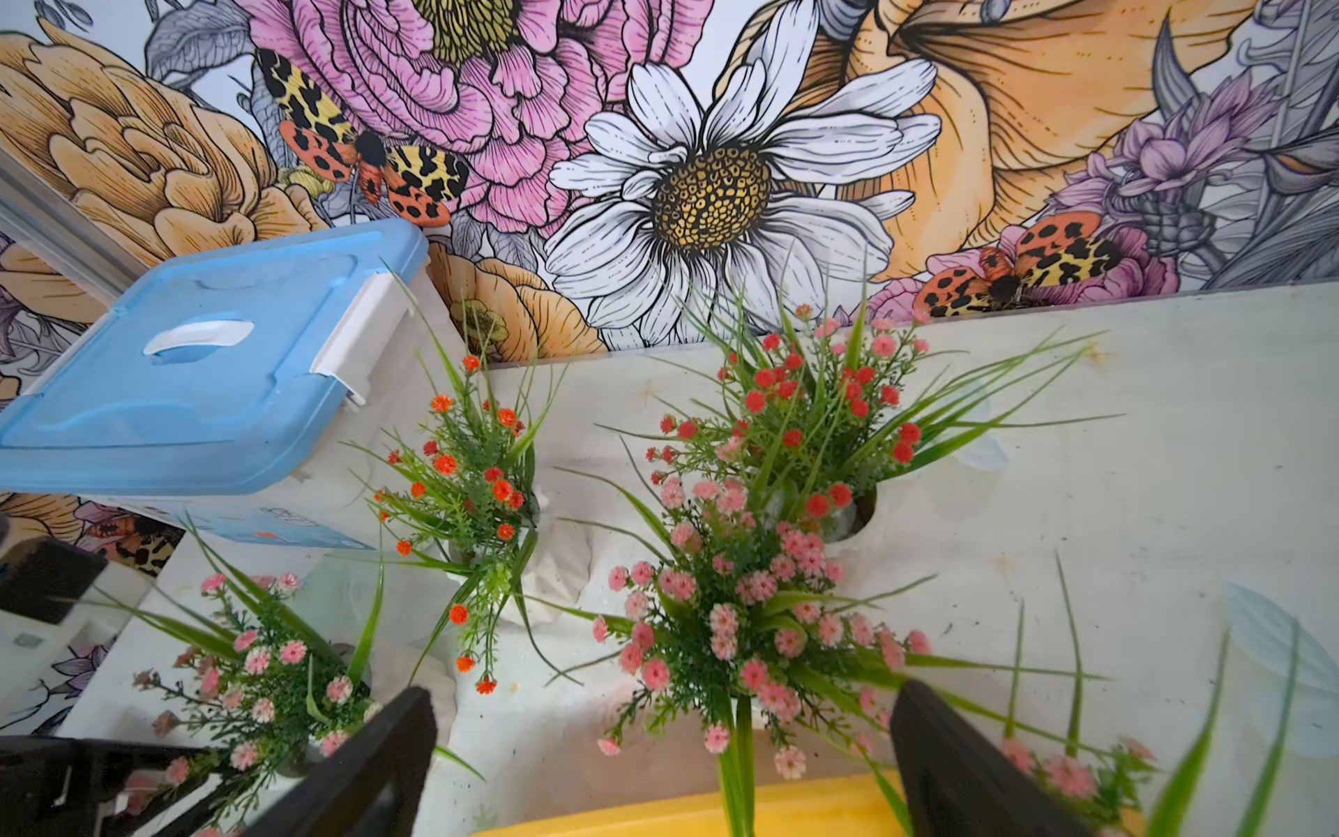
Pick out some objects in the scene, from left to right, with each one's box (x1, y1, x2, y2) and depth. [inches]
- plastic storage box: [0, 220, 464, 548]; 12.6 in
- pink artificial flower bunch: [134, 567, 377, 831]; 9.9 in
- red artificial flower bunch: [374, 355, 543, 693]; 10.4 in
- pink artificial flower bunch: [589, 473, 930, 779]; 7.4 in
- red artificial flower bunch: [646, 305, 1086, 536]; 8.9 in

